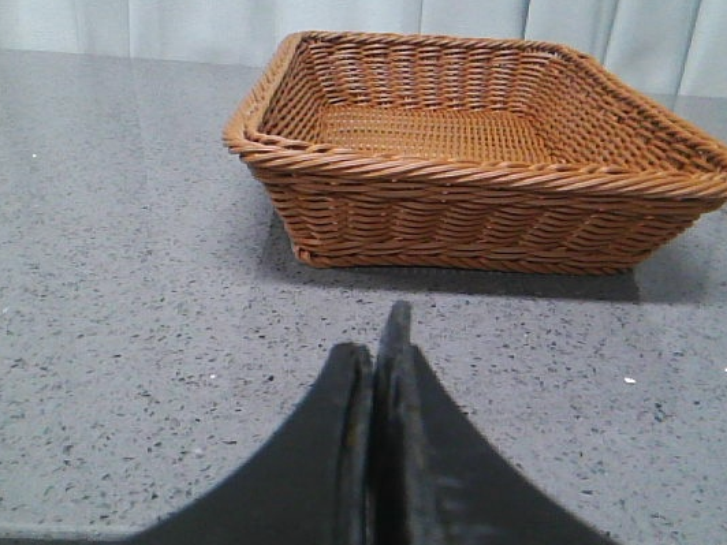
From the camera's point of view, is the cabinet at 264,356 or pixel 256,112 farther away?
I can't spot any cabinet.
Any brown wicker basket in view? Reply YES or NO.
YES
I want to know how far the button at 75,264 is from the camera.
This photo doesn't show any button.
